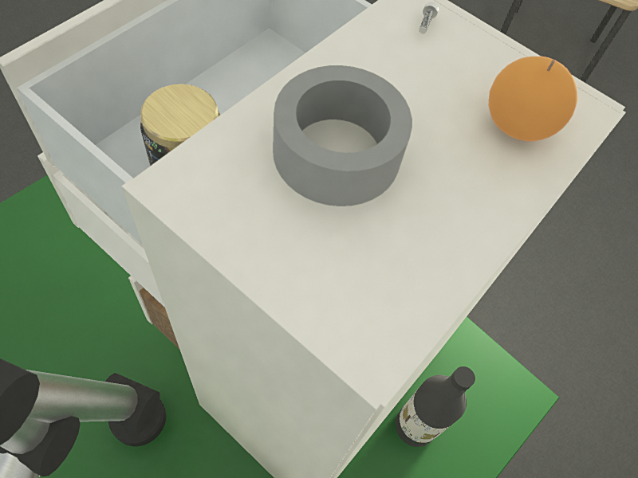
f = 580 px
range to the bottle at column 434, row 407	883 millimeters
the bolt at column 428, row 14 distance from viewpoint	591 millimeters
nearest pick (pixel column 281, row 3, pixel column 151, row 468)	Pixel column 281, row 3
